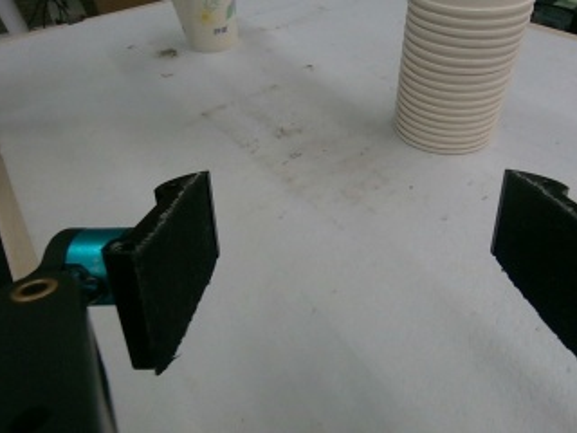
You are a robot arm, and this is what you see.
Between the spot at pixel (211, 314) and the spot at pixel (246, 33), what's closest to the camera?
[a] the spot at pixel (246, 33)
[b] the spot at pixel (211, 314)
[b] the spot at pixel (211, 314)
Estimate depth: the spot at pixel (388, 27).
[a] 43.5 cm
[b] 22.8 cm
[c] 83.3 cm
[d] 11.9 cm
[a] 43.5 cm
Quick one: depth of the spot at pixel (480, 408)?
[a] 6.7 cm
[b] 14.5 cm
[b] 14.5 cm
